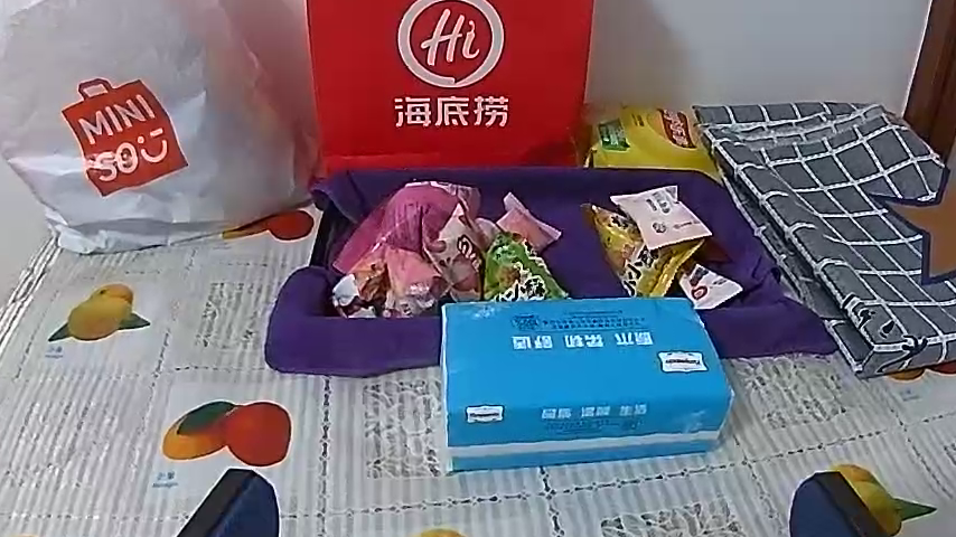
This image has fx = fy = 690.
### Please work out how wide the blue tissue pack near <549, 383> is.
Roughly 9.3cm.

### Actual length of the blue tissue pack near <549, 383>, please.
Probably 15.3cm.

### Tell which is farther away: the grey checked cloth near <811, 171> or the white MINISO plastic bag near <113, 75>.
I think the grey checked cloth.

